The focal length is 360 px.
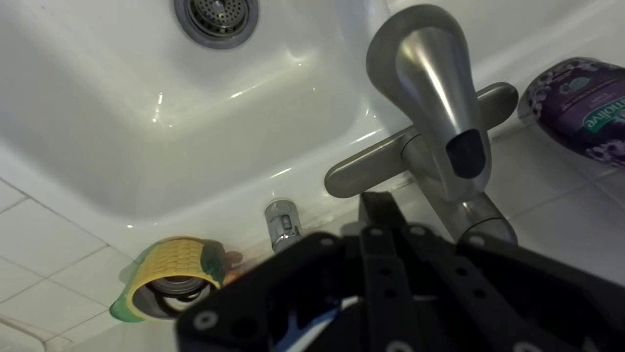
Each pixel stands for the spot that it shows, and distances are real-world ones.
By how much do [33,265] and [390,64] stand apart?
53.3 cm

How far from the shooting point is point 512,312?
0.080 meters

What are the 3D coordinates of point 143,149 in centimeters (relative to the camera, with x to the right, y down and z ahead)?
(-26.0, -4.1, 54.9)

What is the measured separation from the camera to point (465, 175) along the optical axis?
0.212 m

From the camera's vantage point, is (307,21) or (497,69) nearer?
(497,69)

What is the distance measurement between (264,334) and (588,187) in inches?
17.03

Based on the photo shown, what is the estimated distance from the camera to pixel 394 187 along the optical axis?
503 mm

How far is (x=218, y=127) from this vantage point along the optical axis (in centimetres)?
56.9

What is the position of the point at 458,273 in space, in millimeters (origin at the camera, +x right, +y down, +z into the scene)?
(39, 26, 97)

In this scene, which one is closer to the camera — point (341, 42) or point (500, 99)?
point (341, 42)

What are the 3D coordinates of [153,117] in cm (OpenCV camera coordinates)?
(-25.9, -9.5, 57.8)

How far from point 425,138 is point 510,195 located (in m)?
0.274

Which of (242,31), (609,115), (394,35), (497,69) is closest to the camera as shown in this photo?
(394,35)

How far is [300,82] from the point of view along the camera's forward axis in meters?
0.563

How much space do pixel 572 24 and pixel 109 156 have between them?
60.0cm

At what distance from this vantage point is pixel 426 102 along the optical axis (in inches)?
7.27

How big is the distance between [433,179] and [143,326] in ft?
1.587

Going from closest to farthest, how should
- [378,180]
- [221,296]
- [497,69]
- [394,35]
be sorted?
[221,296], [394,35], [497,69], [378,180]

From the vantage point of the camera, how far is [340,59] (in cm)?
51.2

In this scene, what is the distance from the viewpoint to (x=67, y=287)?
1.681 feet

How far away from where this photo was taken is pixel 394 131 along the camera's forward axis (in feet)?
1.464

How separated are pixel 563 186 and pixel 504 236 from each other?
0.146 metres

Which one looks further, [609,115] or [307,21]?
[307,21]
